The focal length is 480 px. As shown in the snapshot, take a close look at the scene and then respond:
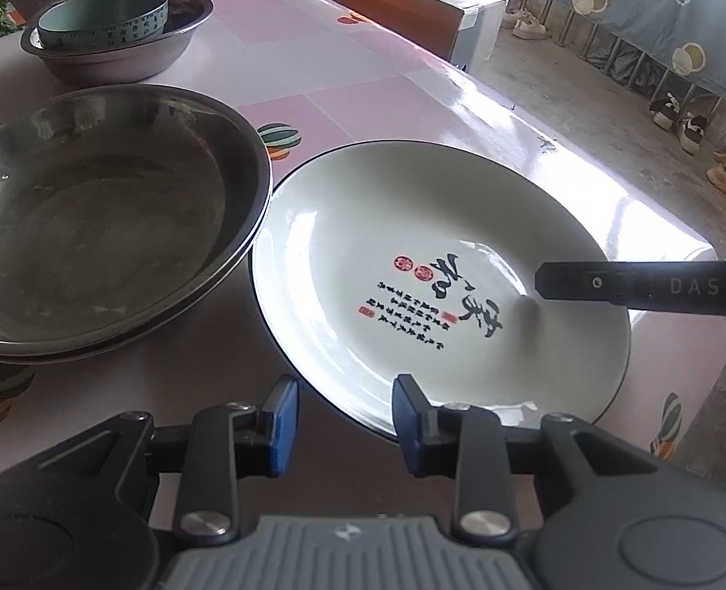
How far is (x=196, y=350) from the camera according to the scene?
0.646 feet

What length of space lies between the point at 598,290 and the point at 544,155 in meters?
0.210

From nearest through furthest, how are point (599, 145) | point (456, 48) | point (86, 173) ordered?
point (86, 173) → point (456, 48) → point (599, 145)

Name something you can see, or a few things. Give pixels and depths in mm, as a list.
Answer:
- stacked steel basins (88, 216): 227 mm
- pink tabletop (374, 95): 362 mm
- steel bowl (119, 60): 289 mm

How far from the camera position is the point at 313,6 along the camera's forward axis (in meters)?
0.489

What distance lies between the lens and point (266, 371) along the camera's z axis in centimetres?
19.8

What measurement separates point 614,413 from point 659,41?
229.0 centimetres

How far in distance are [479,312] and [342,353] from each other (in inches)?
2.79

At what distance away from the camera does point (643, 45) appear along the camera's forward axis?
1.755 meters

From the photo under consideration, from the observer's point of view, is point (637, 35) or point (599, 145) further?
point (637, 35)

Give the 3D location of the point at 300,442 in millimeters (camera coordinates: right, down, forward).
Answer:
(-24, 59, 182)

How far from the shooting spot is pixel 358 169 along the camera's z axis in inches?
9.17

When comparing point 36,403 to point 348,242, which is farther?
point 348,242

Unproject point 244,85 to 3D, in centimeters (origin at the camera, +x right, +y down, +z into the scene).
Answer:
(-9.4, -16.6, 34.3)

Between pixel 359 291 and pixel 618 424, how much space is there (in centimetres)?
16.0

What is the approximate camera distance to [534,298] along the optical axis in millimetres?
224

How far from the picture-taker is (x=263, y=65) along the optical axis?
1.207ft

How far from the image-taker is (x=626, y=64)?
1.931 m
